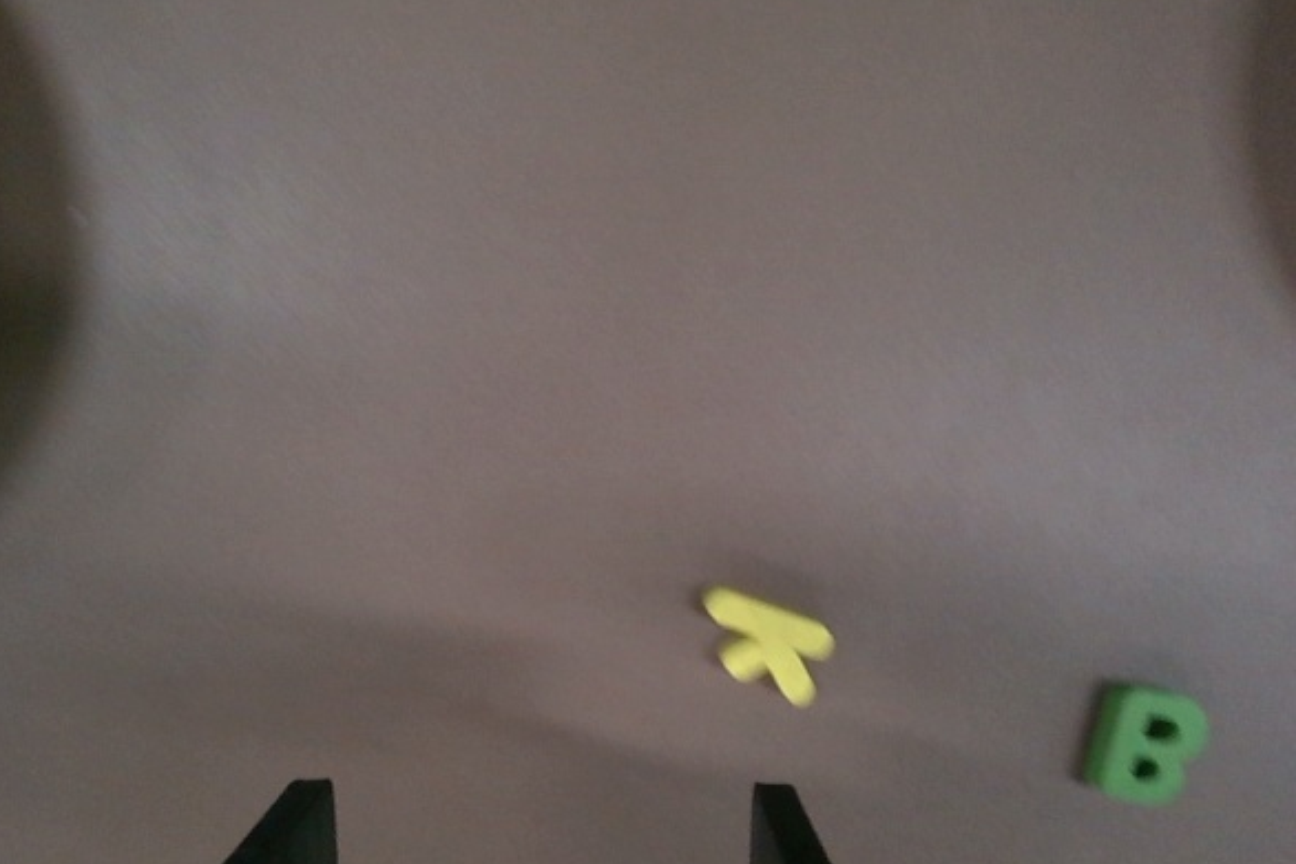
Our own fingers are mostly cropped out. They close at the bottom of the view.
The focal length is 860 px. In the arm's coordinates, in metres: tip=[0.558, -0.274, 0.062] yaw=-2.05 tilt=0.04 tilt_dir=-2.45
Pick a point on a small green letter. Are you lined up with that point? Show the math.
Small green letter: pixel (1151, 732)
Going straight down, the gripper lands at: (547, 724)
Gap right in the picture ~ 0.167 m
Gap up in the picture ~ -0.008 m
Picture right, in the arm's axes = (cos(yaw), sin(yaw)) = (cos(-2.05), sin(-2.05)) = (-0.461, -0.887)
Picture up, in the arm's axes = (-sin(yaw), cos(yaw)) = (0.887, -0.461)
Move = gap right * picture right + gap up * picture up = 0.167 * (-0.461, -0.887) + (-0.008) * (0.887, -0.461) = (-0.084, -0.144) m
Goal = tip + move = (0.558, -0.274) + (-0.084, -0.144) = (0.474, -0.418) m
Length of the move = sqrt((-0.084)**2 + (-0.144)**2) = 0.167 m
Lined up (within 0.02 m)? 0.167 >= 0.02, so no
